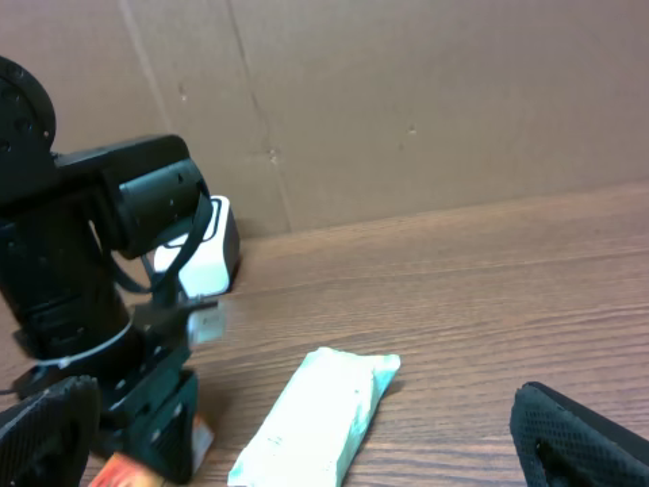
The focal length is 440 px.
Q: In your own frame, how far and which ways do you need to move to touch the pale green packet at (x=300, y=451)? Use a full sentence.
A: The displacement from the fingertips to the pale green packet at (x=300, y=451) in the end-effector frame is 0.3 centimetres left, 17.0 centimetres down and 13.0 centimetres forward.
